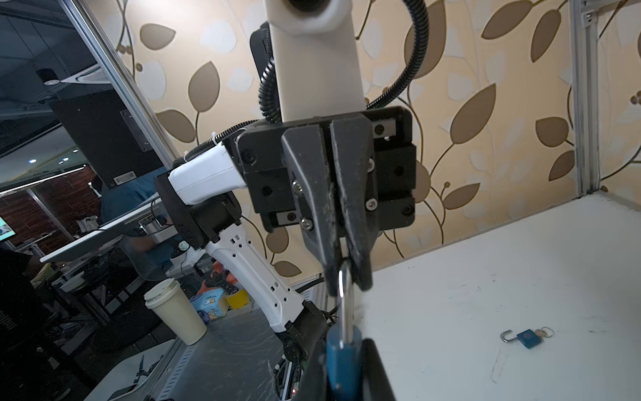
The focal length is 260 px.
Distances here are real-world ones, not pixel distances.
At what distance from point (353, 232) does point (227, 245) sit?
408mm

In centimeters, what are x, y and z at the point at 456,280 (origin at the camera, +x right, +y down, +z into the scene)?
(32.0, 17.4, 57.2)

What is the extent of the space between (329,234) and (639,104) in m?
0.781

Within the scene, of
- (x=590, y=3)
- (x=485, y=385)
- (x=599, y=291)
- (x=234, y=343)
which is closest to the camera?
(x=485, y=385)

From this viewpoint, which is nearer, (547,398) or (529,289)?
(547,398)

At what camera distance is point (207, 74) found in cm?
66.2

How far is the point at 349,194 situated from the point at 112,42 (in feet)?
2.679

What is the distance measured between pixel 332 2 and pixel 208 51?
643 millimetres

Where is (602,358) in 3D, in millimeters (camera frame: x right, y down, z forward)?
(413, 217, 333)

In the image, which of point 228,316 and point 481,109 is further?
point 228,316

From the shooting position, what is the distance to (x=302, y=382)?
7.3 centimetres

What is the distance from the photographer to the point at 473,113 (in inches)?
24.81

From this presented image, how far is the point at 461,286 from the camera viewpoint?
55.2 centimetres

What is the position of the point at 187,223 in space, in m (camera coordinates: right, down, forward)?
(-0.208, 0.035, 0.433)

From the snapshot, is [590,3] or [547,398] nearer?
[547,398]

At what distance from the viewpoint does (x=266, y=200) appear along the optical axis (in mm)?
170

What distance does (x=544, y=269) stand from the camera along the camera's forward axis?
1.612 ft

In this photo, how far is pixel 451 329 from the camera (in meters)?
0.478

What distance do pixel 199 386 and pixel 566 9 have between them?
1194mm

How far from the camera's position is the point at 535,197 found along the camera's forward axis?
0.690m

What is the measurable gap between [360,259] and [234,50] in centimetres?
68.2

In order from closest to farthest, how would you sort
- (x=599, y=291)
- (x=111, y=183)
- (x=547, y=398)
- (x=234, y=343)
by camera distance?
(x=547, y=398) → (x=599, y=291) → (x=234, y=343) → (x=111, y=183)

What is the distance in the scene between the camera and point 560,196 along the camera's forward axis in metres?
0.682
